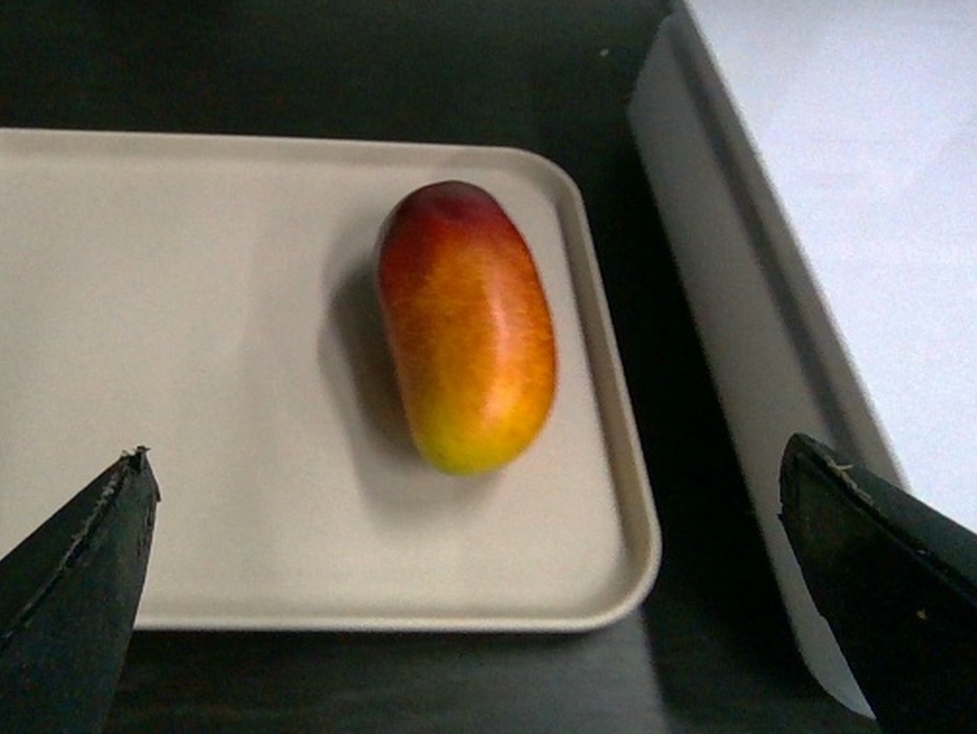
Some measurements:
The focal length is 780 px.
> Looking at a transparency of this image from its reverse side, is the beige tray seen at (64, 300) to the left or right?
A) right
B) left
A
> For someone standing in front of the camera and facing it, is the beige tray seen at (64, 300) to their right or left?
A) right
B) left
A
